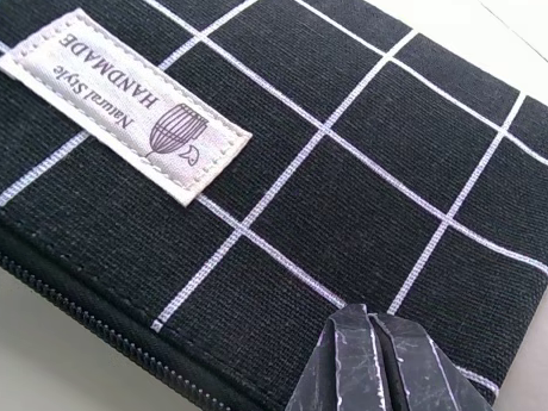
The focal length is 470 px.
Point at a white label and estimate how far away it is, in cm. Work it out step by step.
Position in the image: (123, 104)
Edge pixels: (32, 33), (220, 172)
Size in pixels = sqrt((220 - 32)**2 + (172 - 33)**2) = 234 px
True size ~ 5.8 cm
Distance = focal length * true size / size in pixels = 470 * 5.8 / 234 = 11.6 cm
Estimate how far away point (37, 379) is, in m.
0.095
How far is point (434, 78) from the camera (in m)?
0.143
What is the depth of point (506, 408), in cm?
11.2
